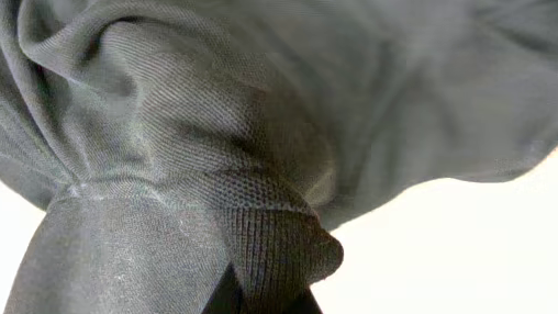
> For this image, is the camera closer to pixel column 188, row 96 or not, when compared with pixel column 59, row 156? True or false?
true
> Pixel column 159, row 60 or pixel column 415, row 136, farther from camera?
pixel column 415, row 136
> Given 8 cm, is pixel column 384, row 142 nearer the camera than that? True or false?
false
> How far back from the lens is pixel column 258, row 51? [cm]
~15.4 cm
